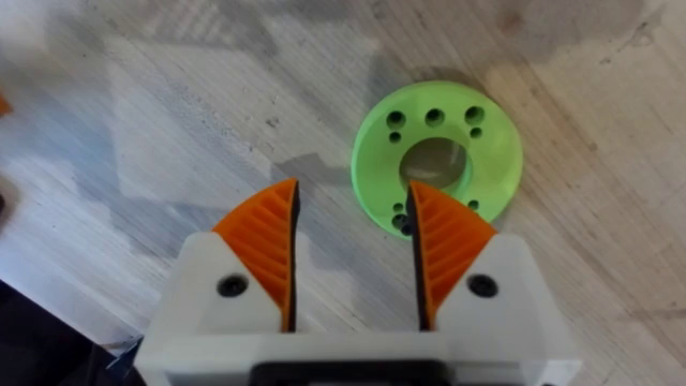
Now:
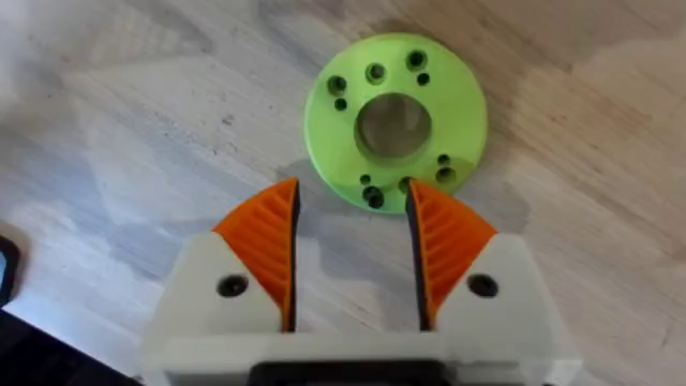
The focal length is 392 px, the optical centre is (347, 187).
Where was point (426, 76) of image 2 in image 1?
[479, 130]
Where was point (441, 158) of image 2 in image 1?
[471, 202]
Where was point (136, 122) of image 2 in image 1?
[175, 103]
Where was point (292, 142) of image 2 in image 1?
[330, 155]
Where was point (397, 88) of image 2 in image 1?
[450, 135]
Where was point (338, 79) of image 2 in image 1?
[398, 115]
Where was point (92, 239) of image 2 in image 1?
[94, 206]
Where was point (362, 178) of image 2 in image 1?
[395, 205]
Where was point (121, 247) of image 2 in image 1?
[124, 219]
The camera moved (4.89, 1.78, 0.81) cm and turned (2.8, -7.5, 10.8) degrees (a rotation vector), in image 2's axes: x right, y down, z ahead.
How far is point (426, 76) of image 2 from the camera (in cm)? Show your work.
In image 1: (479, 130)
Lens distortion: small
Corrected for the turn = (479, 130) rotated by (-2.8, 7.5, -10.8) degrees = (525, 117)
Disparity in x = 525 - 426 = 99 px
Pixels from centre = 525 - 347 = 178 px
Depth = (focal length × move right - pixels from centre × move ahead) / disparity = (392 × 4.89 - 178 × 0.81) / 99 = (1916.88 - 144.18) / 99 = 1772.7 / 99 = 17.9 cm
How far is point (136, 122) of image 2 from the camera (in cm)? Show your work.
In image 1: (175, 103)
Lens distortion: small
Corrected for the turn = (175, 103) rotated by (-2.8, 7.5, -10.8) degrees = (224, 153)
Disparity in x = 224 - 136 = 88 px
Pixels from centre = 224 - 347 = -123 px
Depth = (focal length × move right - pixels from centre × move ahead) / disparity = (392 × 4.89 - (-123) × 0.81) / 88 = (1916.88 - (-99.63)) / 88 = 2016.51 / 88 = 22.9 cm
